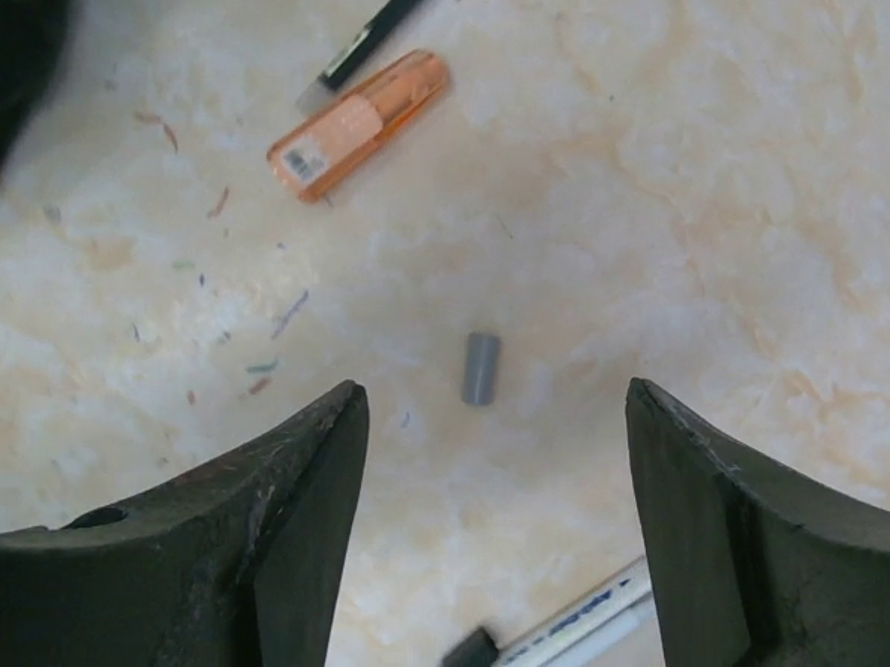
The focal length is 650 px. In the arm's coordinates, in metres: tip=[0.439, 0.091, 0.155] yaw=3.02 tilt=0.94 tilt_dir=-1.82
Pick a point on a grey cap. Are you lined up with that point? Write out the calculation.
Grey cap: at (480, 367)
Where the gripper would land if it went straight down: (446, 377)
Gap right in the picture ~ 0.015 m
Gap up in the picture ~ 0.005 m
Picture right, in the arm's axes = (cos(yaw), sin(yaw)) = (cos(3.02), sin(3.02)) = (-0.993, 0.121)
Picture up, in the arm's axes = (-sin(yaw), cos(yaw)) = (-0.121, -0.993)
Move = gap right * picture right + gap up * picture up = 0.015 * (-0.993, 0.121) + 0.005 * (-0.121, -0.993) = (-0.015, -0.003) m
Target = tip + move = (0.439, 0.091) + (-0.015, -0.003) = (0.424, 0.088) m
Distance to move = sqrt((-0.015)**2 + (-0.003)**2) = 0.015 m
Lined up (within 0.02 m)? 0.015 < 0.02, so yes
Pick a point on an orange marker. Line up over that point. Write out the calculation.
Orange marker: at (357, 123)
Where the gripper would land if it went straight down: (446, 377)
Gap right in the picture ~ -0.039 m
Gap up in the picture ~ 0.106 m
Picture right, in the arm's axes = (cos(yaw), sin(yaw)) = (cos(3.02), sin(3.02)) = (-0.993, 0.121)
Picture up, in the arm's axes = (-sin(yaw), cos(yaw)) = (-0.121, -0.993)
Move = gap right * picture right + gap up * picture up = -0.039 * (-0.993, 0.121) + 0.106 * (-0.121, -0.993) = (0.026, -0.110) m
Target = tip + move = (0.439, 0.091) + (0.026, -0.110) = (0.465, -0.019) m
Distance to move = sqrt(0.026**2 + (-0.110)**2) = 0.113 m
Lined up already (within 0.02 m)? 0.113 >= 0.02, so no
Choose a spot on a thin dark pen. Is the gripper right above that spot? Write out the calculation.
Thin dark pen: at (390, 15)
Where the gripper would land if it went straight down: (446, 377)
Gap right in the picture ~ -0.026 m
Gap up in the picture ~ 0.157 m
Picture right, in the arm's axes = (cos(yaw), sin(yaw)) = (cos(3.02), sin(3.02)) = (-0.993, 0.121)
Picture up, in the arm's axes = (-sin(yaw), cos(yaw)) = (-0.121, -0.993)
Move = gap right * picture right + gap up * picture up = -0.026 * (-0.993, 0.121) + 0.157 * (-0.121, -0.993) = (0.007, -0.159) m
Target = tip + move = (0.439, 0.091) + (0.007, -0.159) = (0.446, -0.068) m
Distance to move = sqrt(0.007**2 + (-0.159)**2) = 0.159 m
Lined up (within 0.02 m)? 0.159 >= 0.02, so no
